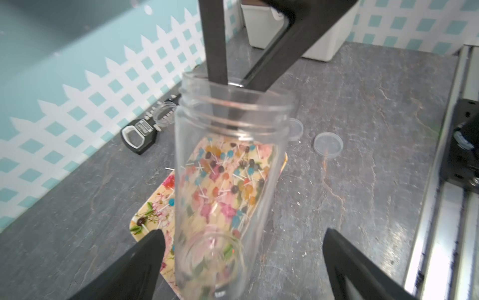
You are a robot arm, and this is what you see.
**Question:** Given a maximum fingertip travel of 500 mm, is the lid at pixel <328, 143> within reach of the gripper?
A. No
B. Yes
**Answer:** B.

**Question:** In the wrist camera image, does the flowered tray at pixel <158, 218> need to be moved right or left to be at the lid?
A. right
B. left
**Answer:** A.

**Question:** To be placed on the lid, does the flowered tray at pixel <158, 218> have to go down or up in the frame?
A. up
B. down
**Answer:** A.

